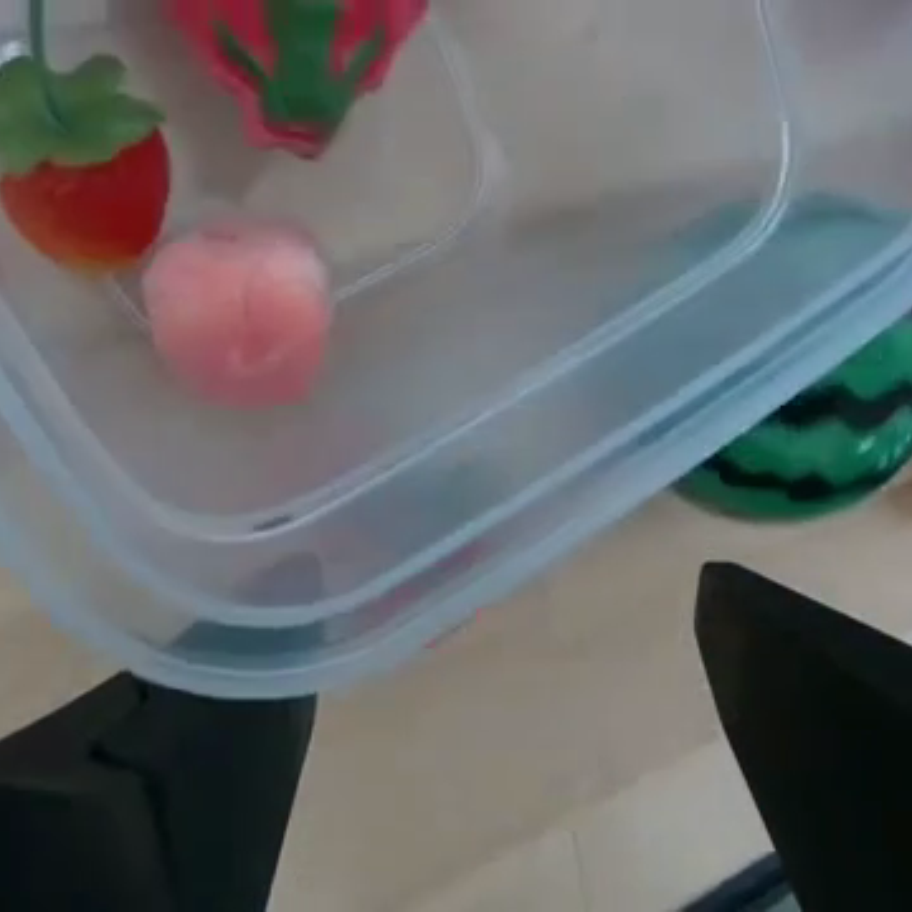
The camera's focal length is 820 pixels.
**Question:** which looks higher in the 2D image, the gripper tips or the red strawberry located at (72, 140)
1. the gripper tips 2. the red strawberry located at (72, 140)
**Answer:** 2. the red strawberry located at (72, 140)

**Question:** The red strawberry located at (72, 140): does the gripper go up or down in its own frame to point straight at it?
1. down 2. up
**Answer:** 2. up

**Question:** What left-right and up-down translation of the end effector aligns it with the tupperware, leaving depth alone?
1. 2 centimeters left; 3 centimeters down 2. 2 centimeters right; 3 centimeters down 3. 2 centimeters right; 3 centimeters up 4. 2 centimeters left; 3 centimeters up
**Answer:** 3. 2 centimeters right; 3 centimeters up

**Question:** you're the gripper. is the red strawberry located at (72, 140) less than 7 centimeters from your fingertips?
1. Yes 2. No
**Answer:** 2. No

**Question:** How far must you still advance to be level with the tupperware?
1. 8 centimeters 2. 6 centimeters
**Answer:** 1. 8 centimeters

